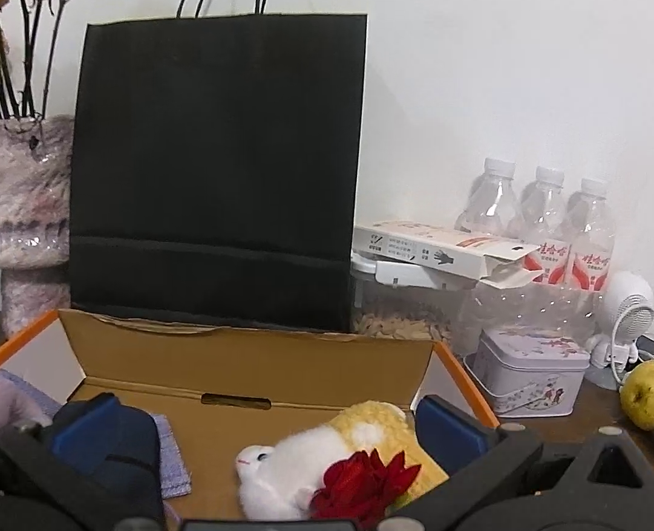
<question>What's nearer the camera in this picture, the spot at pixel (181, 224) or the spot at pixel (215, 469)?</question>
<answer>spot at pixel (215, 469)</answer>
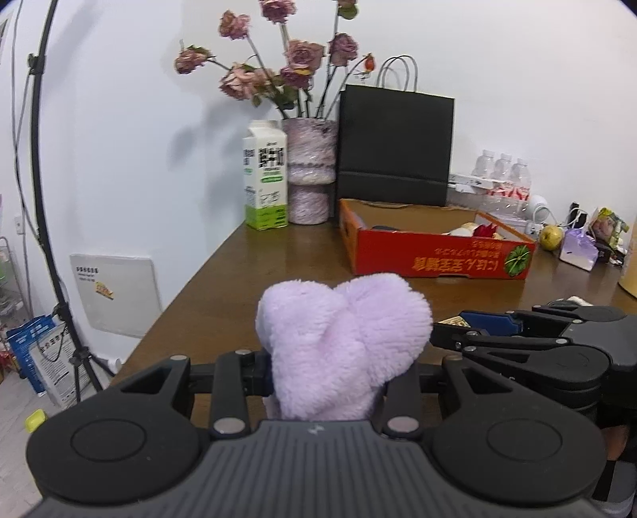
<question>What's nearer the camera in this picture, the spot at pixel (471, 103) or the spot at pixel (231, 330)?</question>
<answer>spot at pixel (231, 330)</answer>
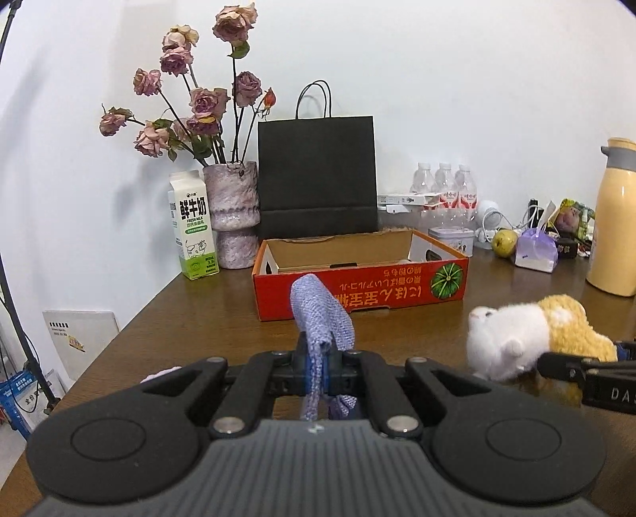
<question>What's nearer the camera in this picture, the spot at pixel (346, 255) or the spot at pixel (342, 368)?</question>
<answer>spot at pixel (342, 368)</answer>
